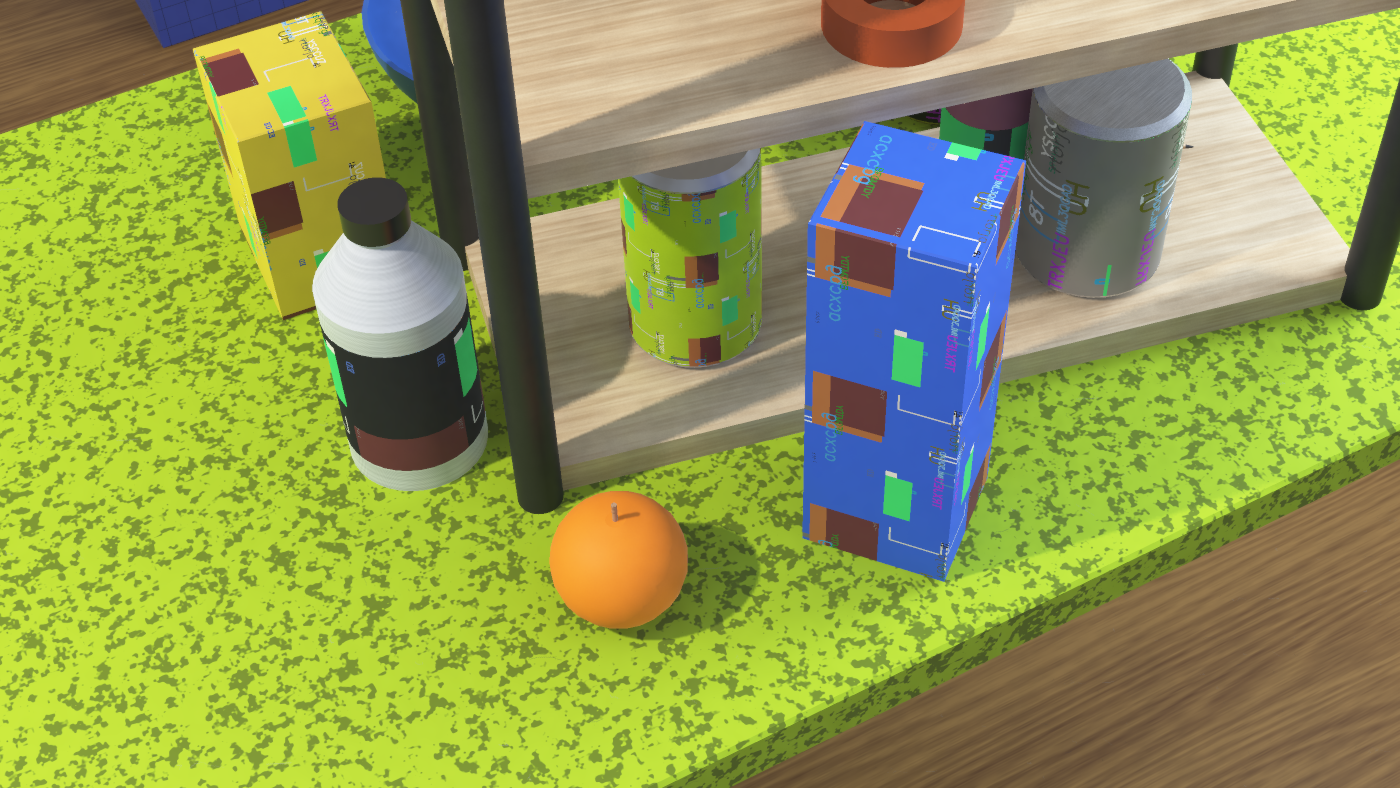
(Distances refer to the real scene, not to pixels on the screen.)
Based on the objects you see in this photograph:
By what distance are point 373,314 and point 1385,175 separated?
479mm

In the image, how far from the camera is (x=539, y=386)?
0.889m

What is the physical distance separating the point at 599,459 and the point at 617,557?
94 mm

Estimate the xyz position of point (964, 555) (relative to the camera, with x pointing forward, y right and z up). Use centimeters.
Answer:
(92.7, 12.1, -7.4)

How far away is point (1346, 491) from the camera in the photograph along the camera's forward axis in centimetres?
205.0

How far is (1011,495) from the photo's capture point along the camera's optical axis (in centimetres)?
95.0

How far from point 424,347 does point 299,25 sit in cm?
21.3

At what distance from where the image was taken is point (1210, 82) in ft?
3.679

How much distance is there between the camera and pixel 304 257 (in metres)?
1.017

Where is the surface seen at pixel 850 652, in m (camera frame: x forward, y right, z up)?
(0.893, 0.066, -0.114)

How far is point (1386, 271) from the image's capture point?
39.64 inches

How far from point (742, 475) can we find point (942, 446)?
0.140 m

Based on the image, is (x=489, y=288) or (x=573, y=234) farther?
(x=573, y=234)

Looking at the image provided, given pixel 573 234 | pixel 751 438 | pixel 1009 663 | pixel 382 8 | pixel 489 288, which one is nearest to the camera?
pixel 489 288

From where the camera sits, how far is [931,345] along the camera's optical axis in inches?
31.89

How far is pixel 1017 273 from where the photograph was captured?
1025 millimetres

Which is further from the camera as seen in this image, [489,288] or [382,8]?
[382,8]
